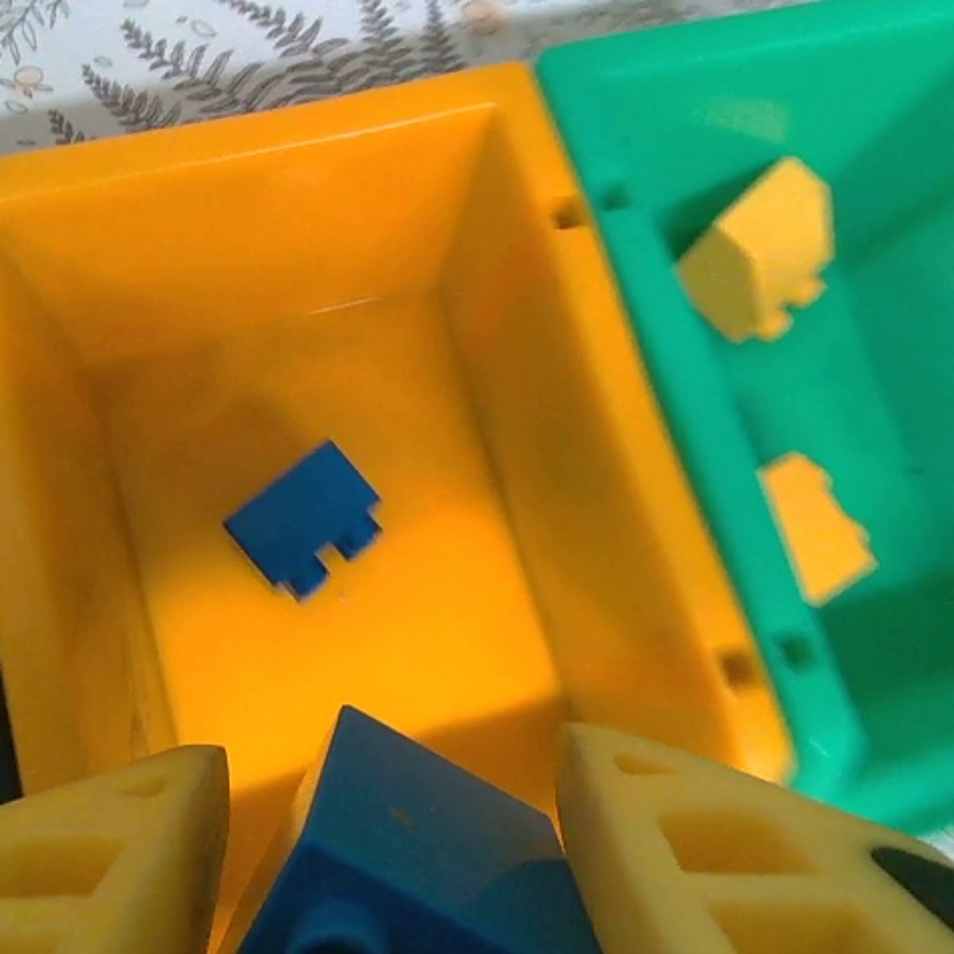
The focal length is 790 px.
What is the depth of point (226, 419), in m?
0.212
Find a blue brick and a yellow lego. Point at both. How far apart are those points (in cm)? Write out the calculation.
Blue brick: at (314, 508), depth ≈ 17.7 cm
Yellow lego: at (757, 260), depth ≈ 20.3 cm
Gap across the image ≈ 13.0 cm
Depth gap = 20.3 - 17.7 = 2.6 cm
Straight-line distance = √(gap across the image² + depth gap²) = √(13.0² + 2.6²) = 13.3 cm
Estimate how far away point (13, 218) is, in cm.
14.3
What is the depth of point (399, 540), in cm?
20.9
